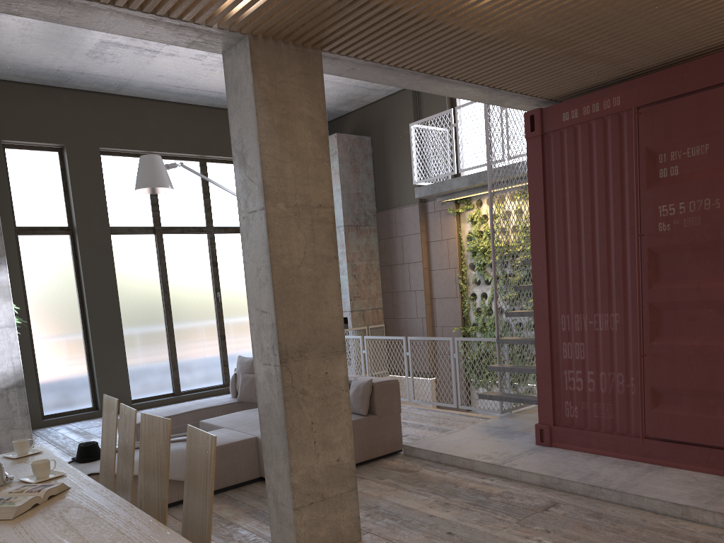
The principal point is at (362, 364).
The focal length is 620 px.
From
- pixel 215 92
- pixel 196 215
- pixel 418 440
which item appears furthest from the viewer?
pixel 196 215

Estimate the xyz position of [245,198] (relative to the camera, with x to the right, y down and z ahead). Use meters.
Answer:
(-0.73, -1.05, 3.89)

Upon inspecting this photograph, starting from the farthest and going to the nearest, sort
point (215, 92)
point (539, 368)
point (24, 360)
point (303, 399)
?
point (215, 92) > point (24, 360) > point (539, 368) > point (303, 399)

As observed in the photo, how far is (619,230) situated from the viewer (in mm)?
5127

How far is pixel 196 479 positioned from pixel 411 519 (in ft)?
7.54

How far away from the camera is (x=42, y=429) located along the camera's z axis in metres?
9.37

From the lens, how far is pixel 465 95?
202 inches

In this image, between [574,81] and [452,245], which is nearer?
[574,81]

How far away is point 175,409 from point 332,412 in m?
4.01

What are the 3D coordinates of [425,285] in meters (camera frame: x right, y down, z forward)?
(1.15, -1.41, 11.10)

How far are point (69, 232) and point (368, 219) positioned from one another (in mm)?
5140

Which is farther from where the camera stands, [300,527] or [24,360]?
[24,360]

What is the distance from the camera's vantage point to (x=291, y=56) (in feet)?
12.5

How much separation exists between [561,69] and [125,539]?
4425mm

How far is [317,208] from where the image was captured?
13.0ft

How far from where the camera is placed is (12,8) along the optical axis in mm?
3081

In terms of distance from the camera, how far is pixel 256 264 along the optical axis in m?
3.91

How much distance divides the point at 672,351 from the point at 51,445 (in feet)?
24.5

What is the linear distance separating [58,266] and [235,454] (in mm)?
5902

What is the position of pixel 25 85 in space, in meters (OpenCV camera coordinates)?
(-4.95, -4.12, 9.14)

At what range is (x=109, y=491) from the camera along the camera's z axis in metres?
2.97

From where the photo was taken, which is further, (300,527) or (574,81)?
(574,81)

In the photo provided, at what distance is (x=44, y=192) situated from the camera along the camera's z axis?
31.3 ft
